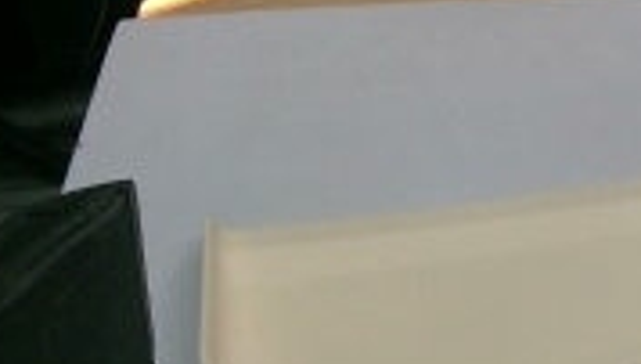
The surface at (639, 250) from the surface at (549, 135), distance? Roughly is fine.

8 centimeters

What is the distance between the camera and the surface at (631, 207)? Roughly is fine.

27 centimeters

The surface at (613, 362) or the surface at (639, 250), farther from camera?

the surface at (639, 250)

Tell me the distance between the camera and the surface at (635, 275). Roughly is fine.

24 centimeters

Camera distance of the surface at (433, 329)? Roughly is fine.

23 centimeters

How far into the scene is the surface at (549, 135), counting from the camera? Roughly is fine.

32 centimeters

